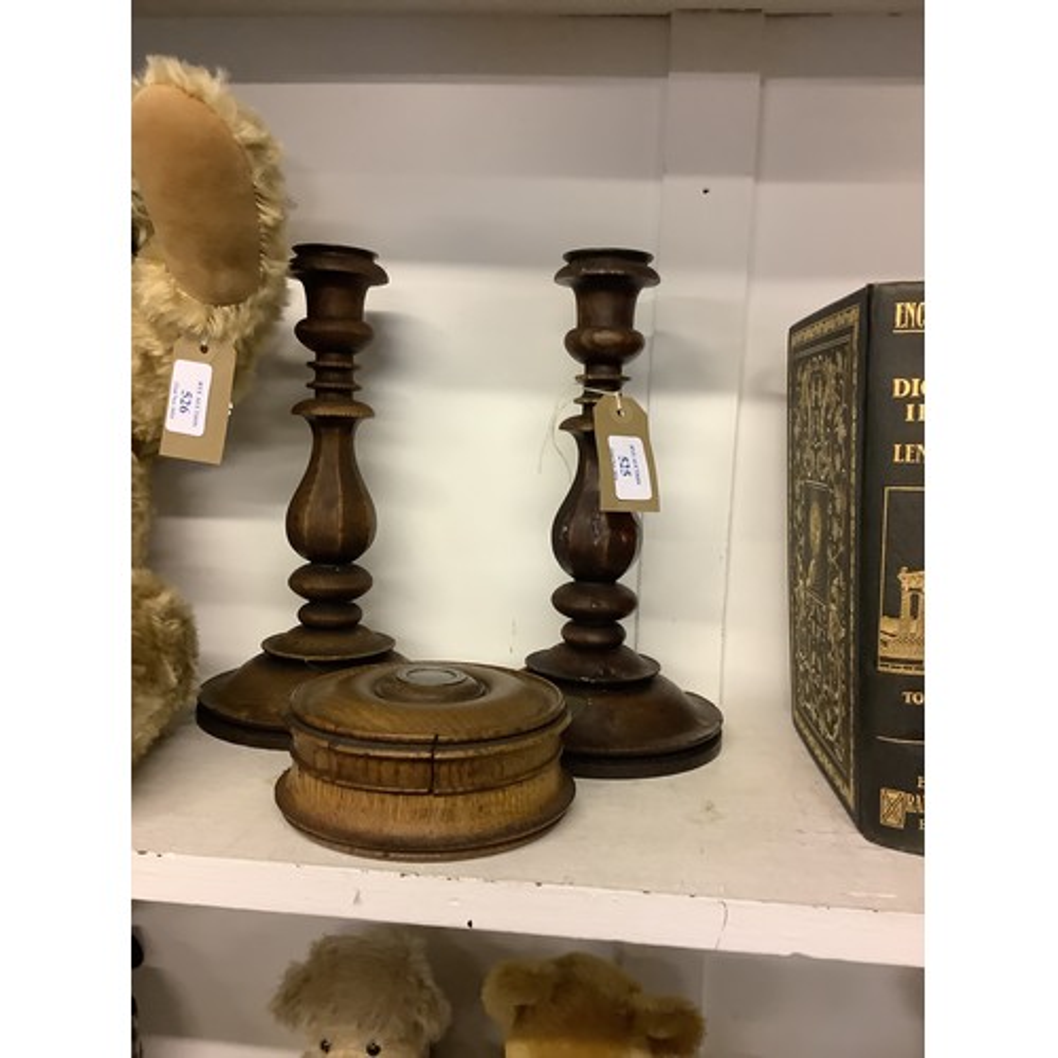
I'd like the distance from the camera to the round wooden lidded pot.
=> 31.4 in
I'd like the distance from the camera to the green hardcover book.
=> 32.6 in
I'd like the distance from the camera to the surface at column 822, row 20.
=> 40.8 in
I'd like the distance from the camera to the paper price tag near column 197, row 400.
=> 36.3 in
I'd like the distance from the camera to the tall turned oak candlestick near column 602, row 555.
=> 37.6 in
